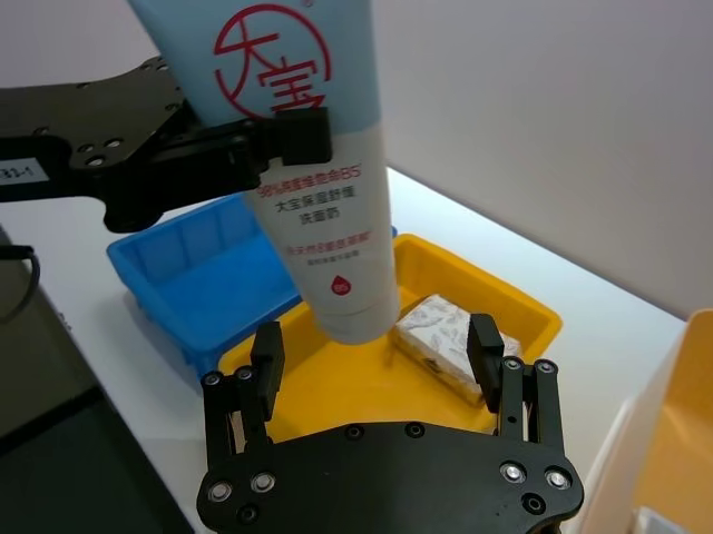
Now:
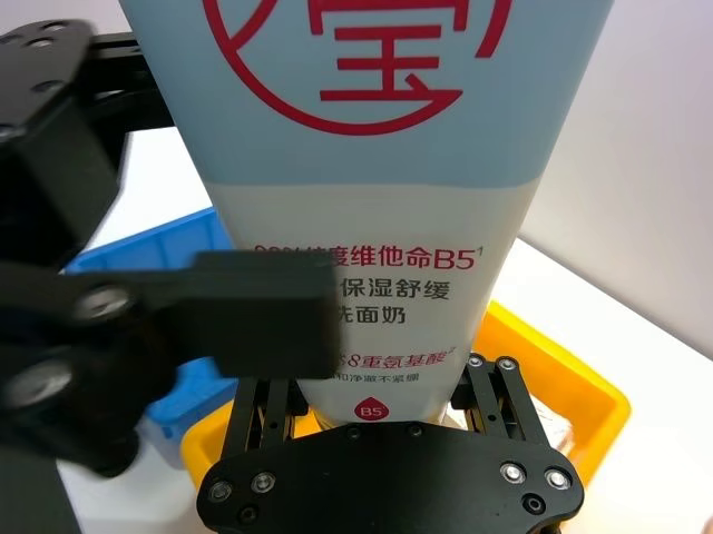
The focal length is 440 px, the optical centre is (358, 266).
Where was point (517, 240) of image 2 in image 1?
[477, 216]
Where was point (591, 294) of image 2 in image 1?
[539, 253]
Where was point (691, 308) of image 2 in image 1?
[616, 256]
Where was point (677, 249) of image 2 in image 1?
[600, 208]
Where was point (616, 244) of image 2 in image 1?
[555, 209]
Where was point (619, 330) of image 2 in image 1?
[563, 280]
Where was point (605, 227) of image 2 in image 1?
[544, 196]
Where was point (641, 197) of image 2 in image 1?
[568, 168]
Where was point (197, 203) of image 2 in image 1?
hidden
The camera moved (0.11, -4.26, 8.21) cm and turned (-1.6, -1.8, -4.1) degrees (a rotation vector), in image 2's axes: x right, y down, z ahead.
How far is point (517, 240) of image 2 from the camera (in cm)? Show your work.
In image 1: (477, 216)
Lens distortion: small
Corrected for the turn = (477, 216) rotated by (1.6, 1.8, 4.1) degrees = (496, 212)
Shift in y = 212 - 240 = -28 px
Pixels from centre = 212 - 266 = -54 px
Depth = (focal length * move down - pixels from centre * move ahead) / shift = (440 * (-4.26) - (-54) * 8.21) / (-28) = (-1874.4 - (-443.34)) / (-28) = -1431.06 / (-28) = 51.1 cm
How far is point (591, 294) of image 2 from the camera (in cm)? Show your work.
In image 1: (539, 253)
Lens distortion: small
Corrected for the turn = (539, 253) rotated by (1.6, 1.8, 4.1) degrees = (556, 254)
Shift in y = 254 - 294 = -40 px
Pixels from centre = 254 - 266 = -12 px
Depth = (focal length * move down - pixels from centre * move ahead) / shift = (440 * (-4.26) - (-12) * 8.21) / (-40) = (-1874.4 - (-98.52)) / (-40) = -1775.88 / (-40) = 44.4 cm
